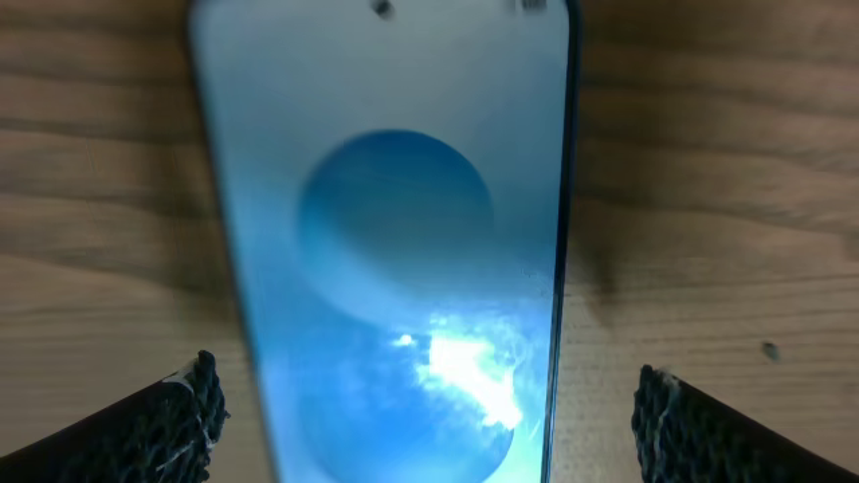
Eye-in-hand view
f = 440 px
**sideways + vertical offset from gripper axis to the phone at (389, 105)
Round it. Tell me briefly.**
Jog 1 cm to the left and 6 cm up.

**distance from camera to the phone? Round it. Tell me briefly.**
Around 9 cm.

